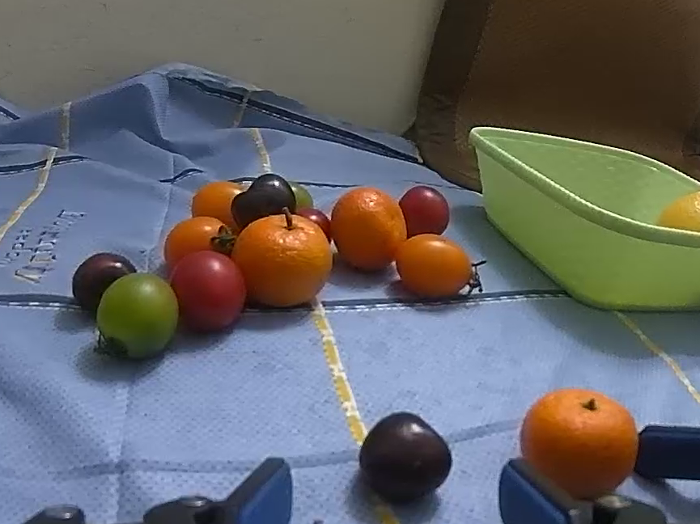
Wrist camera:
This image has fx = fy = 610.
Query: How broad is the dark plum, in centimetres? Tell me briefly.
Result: 2.5cm or so.
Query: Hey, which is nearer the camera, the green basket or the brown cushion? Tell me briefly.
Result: It looks like the green basket is nearer.
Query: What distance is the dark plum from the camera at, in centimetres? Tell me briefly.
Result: I'd say 16.0cm.
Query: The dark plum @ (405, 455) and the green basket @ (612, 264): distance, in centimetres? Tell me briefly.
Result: Straight line: 16.7cm.
